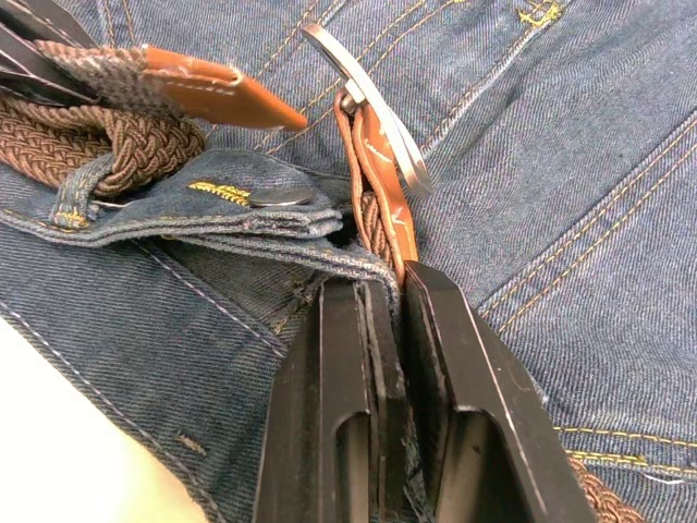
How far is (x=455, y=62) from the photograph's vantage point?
133 millimetres

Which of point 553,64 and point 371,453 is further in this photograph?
point 553,64

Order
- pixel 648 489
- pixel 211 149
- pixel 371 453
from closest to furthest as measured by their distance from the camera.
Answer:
1. pixel 371 453
2. pixel 648 489
3. pixel 211 149

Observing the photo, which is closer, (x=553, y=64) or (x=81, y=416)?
(x=81, y=416)

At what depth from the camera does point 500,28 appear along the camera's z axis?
13.8cm

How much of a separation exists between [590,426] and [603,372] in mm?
13

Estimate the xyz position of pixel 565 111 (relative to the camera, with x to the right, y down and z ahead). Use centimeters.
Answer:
(6.4, -4.2, 12.5)

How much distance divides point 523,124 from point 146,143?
101mm

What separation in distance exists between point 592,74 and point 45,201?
0.158 meters

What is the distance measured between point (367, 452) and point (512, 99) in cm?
11.0

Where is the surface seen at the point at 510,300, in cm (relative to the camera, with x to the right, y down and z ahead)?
(3.9, 1.1, 10.3)

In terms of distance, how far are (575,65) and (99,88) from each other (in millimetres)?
132

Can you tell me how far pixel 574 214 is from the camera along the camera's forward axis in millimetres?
113

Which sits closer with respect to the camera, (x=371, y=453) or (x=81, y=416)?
(x=371, y=453)

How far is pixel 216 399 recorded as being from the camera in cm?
9.1

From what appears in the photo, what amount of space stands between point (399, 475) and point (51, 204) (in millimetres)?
100

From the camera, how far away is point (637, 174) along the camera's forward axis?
118 millimetres

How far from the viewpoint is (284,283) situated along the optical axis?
9.7 centimetres

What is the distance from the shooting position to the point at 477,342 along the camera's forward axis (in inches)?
2.64

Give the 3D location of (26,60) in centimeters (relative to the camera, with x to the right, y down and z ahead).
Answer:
(-7.0, -4.2, 9.2)

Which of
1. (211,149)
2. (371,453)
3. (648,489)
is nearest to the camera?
(371,453)

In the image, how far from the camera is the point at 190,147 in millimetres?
110

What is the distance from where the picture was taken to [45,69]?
0.302 feet
